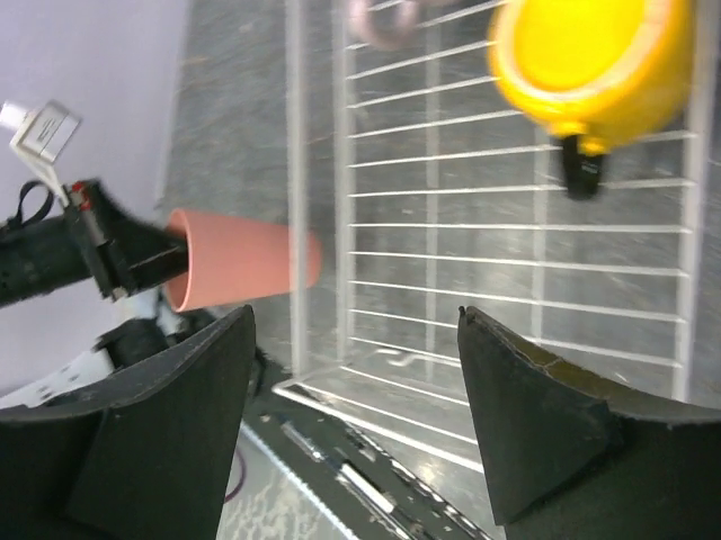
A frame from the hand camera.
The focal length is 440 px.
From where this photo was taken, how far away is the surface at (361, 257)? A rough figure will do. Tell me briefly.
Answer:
The surface at (361, 257) is at a depth of 18 inches.
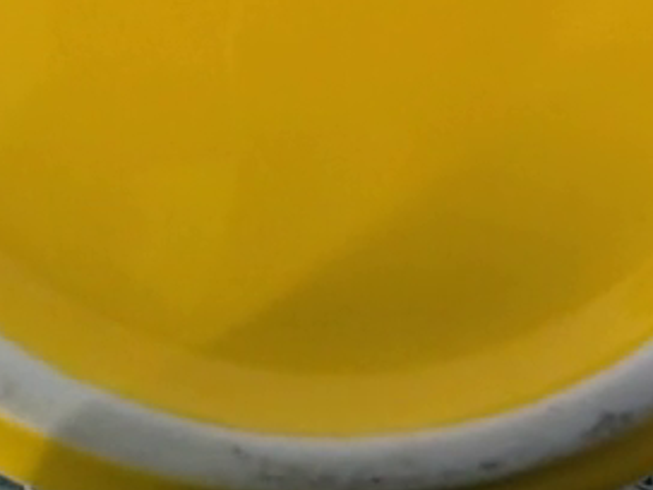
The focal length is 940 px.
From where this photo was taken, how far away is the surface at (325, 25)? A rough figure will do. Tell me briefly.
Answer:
The surface at (325, 25) is at a depth of 2 inches.
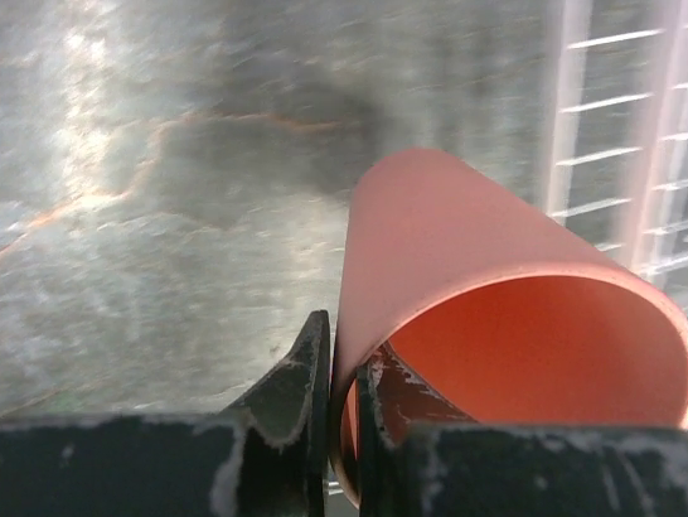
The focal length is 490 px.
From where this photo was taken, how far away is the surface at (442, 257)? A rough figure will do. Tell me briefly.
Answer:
The surface at (442, 257) is at a depth of 4 inches.
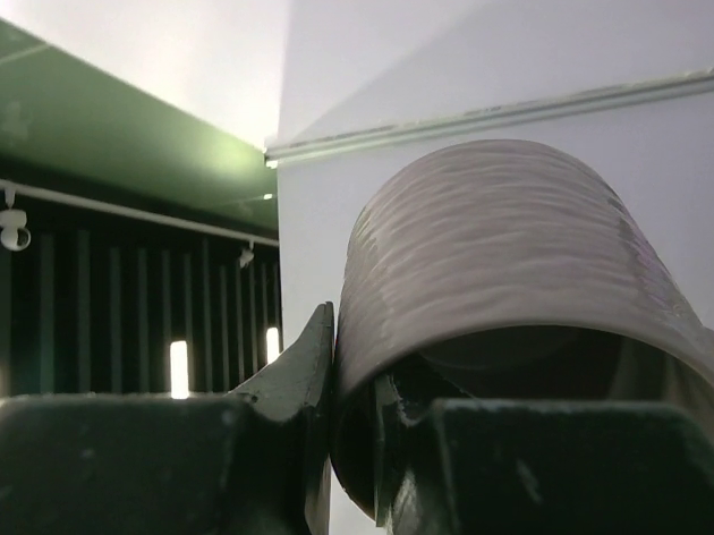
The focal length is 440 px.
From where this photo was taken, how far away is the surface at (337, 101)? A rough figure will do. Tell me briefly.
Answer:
The surface at (337, 101) is at a depth of 32 inches.
